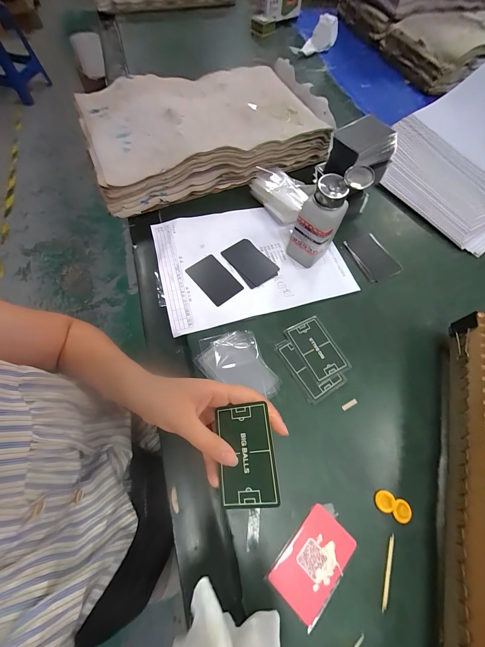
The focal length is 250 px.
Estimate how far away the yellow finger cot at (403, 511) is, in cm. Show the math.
Edges: (402, 498), (402, 524)
Real size ~ 2.9 cm
Apparent size = 524 - 498 = 26 px
Distance from the camera = focal length * real size / apparent size = 250 * 2.9 / 26 = 27.9 cm
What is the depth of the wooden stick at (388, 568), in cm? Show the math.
Edges: (392, 534), (383, 613)
Real size ~ 8.2 cm
Apparent size = sqrt((392 - 383)**2 + (613 - 534)**2) = 80 px
Distance from the camera = focal length * real size / apparent size = 250 * 8.2 / 80 = 25.6 cm
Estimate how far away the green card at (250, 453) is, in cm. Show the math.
Edges: (241, 404), (253, 508)
Real size ~ 9.6 cm
Apparent size = sqrt((253 - 241)**2 + (508 - 404)**2) = 105 px
Distance from the camera = focal length * real size / apparent size = 250 * 9.6 / 105 = 22.9 cm
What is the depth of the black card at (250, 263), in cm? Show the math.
Edges: (234, 243), (267, 281)
Real size ~ 8.2 cm
Apparent size = sqrt((267 - 234)**2 + (281 - 243)**2) = 50 px
Distance from the camera = focal length * real size / apparent size = 250 * 8.2 / 50 = 41.0 cm
